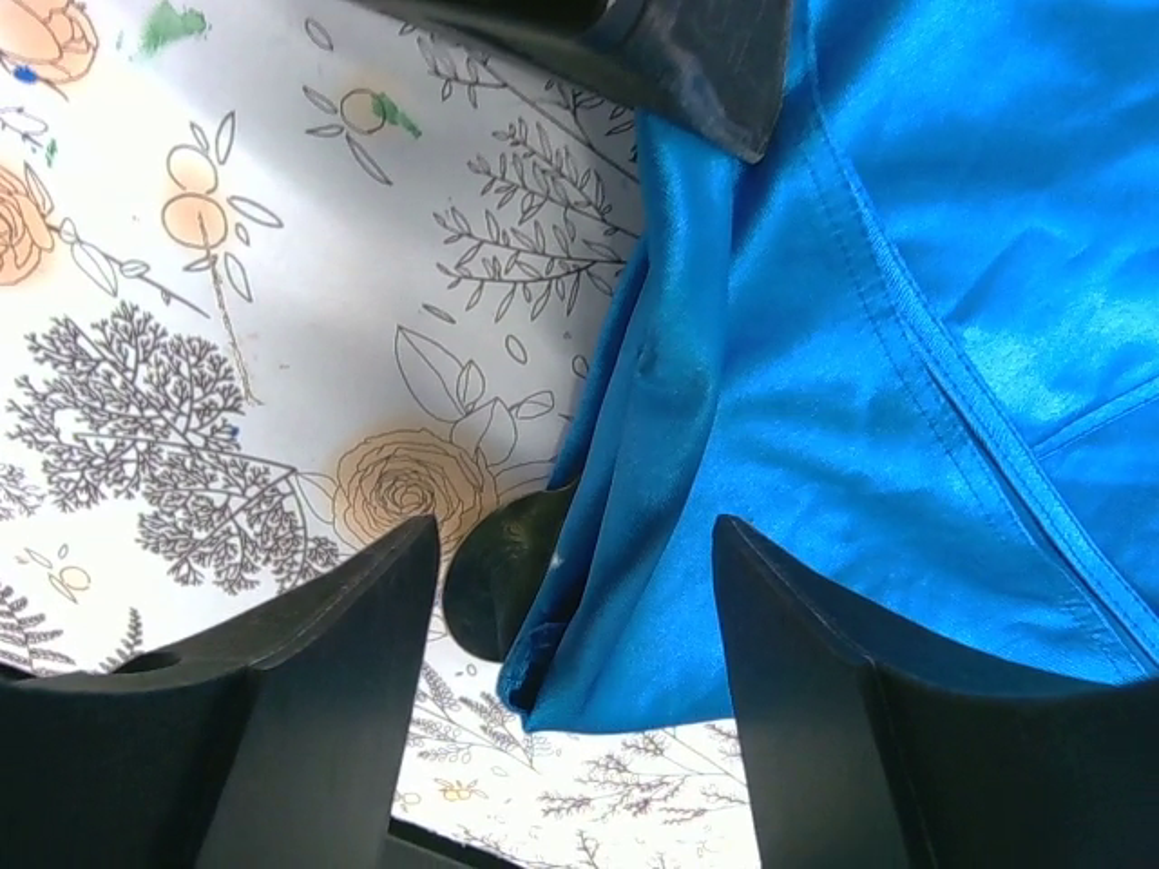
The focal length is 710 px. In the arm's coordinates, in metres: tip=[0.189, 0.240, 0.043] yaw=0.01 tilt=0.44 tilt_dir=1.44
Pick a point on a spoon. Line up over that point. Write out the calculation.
Spoon: at (497, 571)
Going straight down, the gripper lands at: (571, 510)
Offset right in the picture ≈ -0.018 m
Offset up in the picture ≈ -0.024 m
Picture right, in the arm's axes = (cos(yaw), sin(yaw)) = (cos(0.01), sin(0.01)) = (1.000, 0.010)
Picture up, in the arm's axes = (-sin(yaw), cos(yaw)) = (-0.010, 1.000)
Move = offset right × picture right + offset up × picture up = -0.018 × (1.000, 0.010) + (-0.024) × (-0.010, 1.000) = (-0.018, -0.024) m
New position = tip + move = (0.189, 0.240) + (-0.018, -0.024) = (0.171, 0.216) m
Distance to move = √((-0.018)² + (-0.024)²) = 0.030 m
Lined up to begin with (within 0.02 m)? 0.030 ≥ 0.02, so no
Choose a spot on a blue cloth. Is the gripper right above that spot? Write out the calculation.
Blue cloth: at (879, 352)
Going straight down, the gripper lands at: (571, 510)
Offset right in the picture ≈ 0.069 m
Offset up in the picture ≈ 0.032 m
Picture right, in the arm's axes = (cos(yaw), sin(yaw)) = (cos(0.01), sin(0.01)) = (1.000, 0.010)
Picture up, in the arm's axes = (-sin(yaw), cos(yaw)) = (-0.010, 1.000)
Move = offset right × picture right + offset up × picture up = 0.069 × (1.000, 0.010) + 0.032 × (-0.010, 1.000) = (0.069, 0.033) m
New position = tip + move = (0.189, 0.240) + (0.069, 0.033) = (0.258, 0.273) m
Distance to move = √(0.069² + 0.033²) = 0.076 m
Lined up (within 0.02 m)? 0.076 ≥ 0.02, so no
